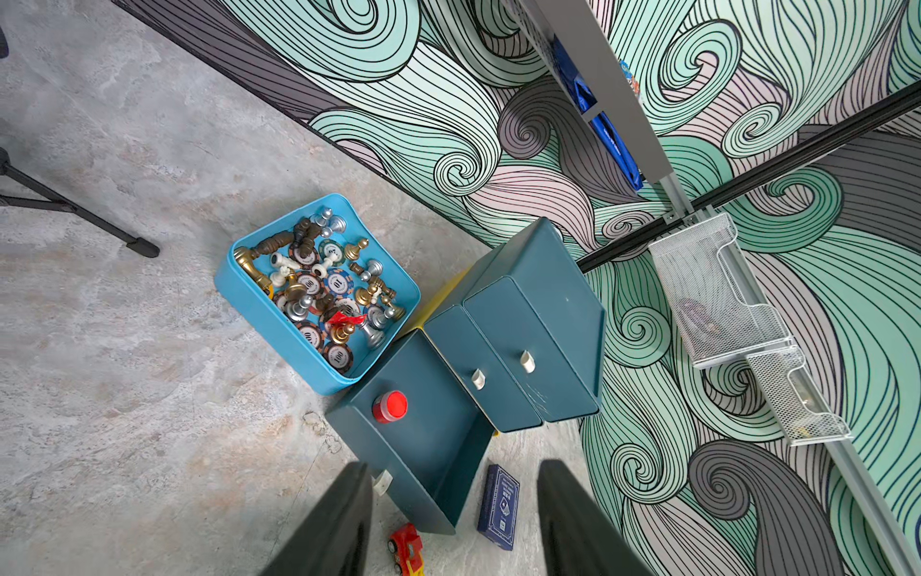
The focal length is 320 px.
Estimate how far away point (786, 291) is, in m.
0.64
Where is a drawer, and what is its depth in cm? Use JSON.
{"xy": [455, 337], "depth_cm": 41.1}
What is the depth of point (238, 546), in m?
0.28
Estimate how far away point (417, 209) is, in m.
0.65
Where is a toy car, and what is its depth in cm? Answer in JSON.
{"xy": [404, 545], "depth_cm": 36.0}
